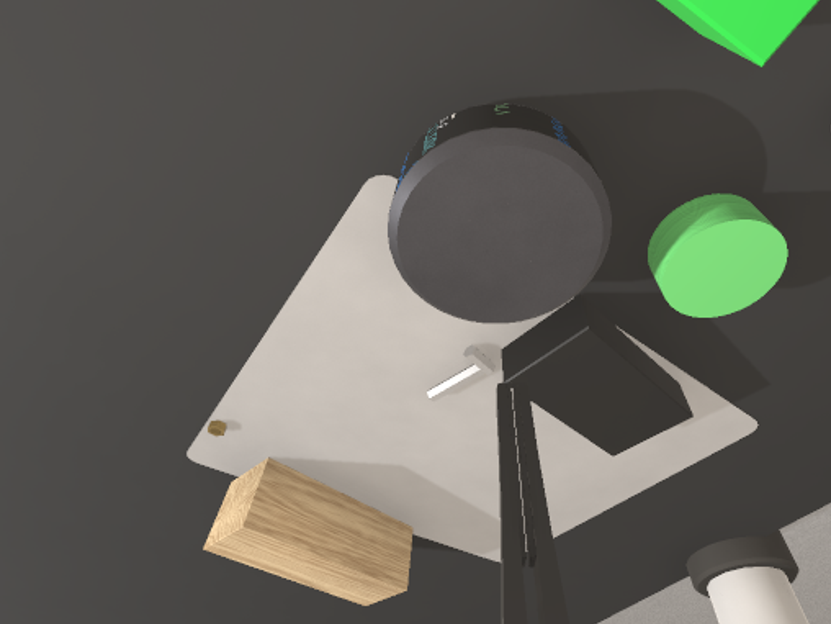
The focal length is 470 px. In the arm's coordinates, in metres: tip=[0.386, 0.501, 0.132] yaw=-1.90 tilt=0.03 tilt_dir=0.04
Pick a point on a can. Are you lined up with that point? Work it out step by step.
Can: pixel (498, 215)
Going straight down, the gripper lands at: (498, 230)
Gap right in the picture: about 0.000 m
Gap up in the picture: about 0.006 m
Picture right, in the arm's axes = (cos(yaw), sin(yaw)) = (cos(-1.90), sin(-1.90)) = (-0.323, -0.946)
Picture up, in the arm's axes = (-sin(yaw), cos(yaw)) = (0.946, -0.323)
Move = gap right * picture right + gap up * picture up = 0.000 * (-0.323, -0.946) + 0.006 * (0.946, -0.323) = (0.006, -0.002) m
Target = tip + move = (0.386, 0.501) + (0.006, -0.002) = (0.392, 0.499) m
Length of the move = sqrt(0.006^2 + (-0.002)^2) = 0.006 m
Lined up (within 0.02 m)? 0.006 < 0.02, so yes
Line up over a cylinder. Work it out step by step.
Cylinder: pixel (715, 256)
Going straight down, the gripper lands at: (498, 230)
Gap right in the picture: about 0.091 m
Gap up in the picture: about -0.020 m
Picture right, in the arm's axes = (cos(yaw), sin(yaw)) = (cos(-1.90), sin(-1.90)) = (-0.323, -0.946)
Picture up, in the arm's axes = (-sin(yaw), cos(yaw)) = (0.946, -0.323)
Move = gap right * picture right + gap up * picture up = 0.091 * (-0.323, -0.946) + (-0.020) * (0.946, -0.323) = (-0.048, -0.080) m
Target = tip + move = (0.386, 0.501) + (-0.048, -0.080) = (0.338, 0.421) m
Length of the move = sqrt((-0.048)^2 + (-0.080)^2) = 0.093 m
Lined up before moving (within 0.02 m)? 0.093 >= 0.02, so no
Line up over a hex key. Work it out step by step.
Hex key: pixel (463, 375)
Going straight down, the gripper lands at: (498, 230)
Gap right in the picture: about -0.015 m
Gap up in the picture: about -0.110 m
Picture right, in the arm's axes = (cos(yaw), sin(yaw)) = (cos(-1.90), sin(-1.90)) = (-0.323, -0.946)
Picture up, in the arm's axes = (-sin(yaw), cos(yaw)) = (0.946, -0.323)
Move = gap right * picture right + gap up * picture up = -0.015 * (-0.323, -0.946) + (-0.110) * (0.946, -0.323) = (-0.099, 0.050) m
Target = tip + move = (0.386, 0.501) + (-0.099, 0.050) = (0.287, 0.551) m
Length of the move = sqrt((-0.099)^2 + 0.050^2) = 0.111 m
Lined up before moving (within 0.02 m)? 0.111 >= 0.02, so no
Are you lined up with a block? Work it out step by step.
Block: pixel (311, 534)
Going straight down, the gripper lands at: (498, 230)
Gap right in the picture: about -0.120 m
Gap up in the picture: about -0.233 m
Picture right, in the arm's axes = (cos(yaw), sin(yaw)) = (cos(-1.90), sin(-1.90)) = (-0.323, -0.946)
Picture up, in the arm's axes = (-sin(yaw), cos(yaw)) = (0.946, -0.323)
Move = gap right * picture right + gap up * picture up = -0.120 * (-0.323, -0.946) + (-0.233) * (0.946, -0.323) = (-0.182, 0.189) m
Target = tip + move = (0.386, 0.501) + (-0.182, 0.189) = (0.204, 0.690) m
Length of the move = sqrt((-0.182)^2 + 0.189^2) = 0.262 m
Lined up (within 0.02 m)? 0.262 >= 0.02, so no
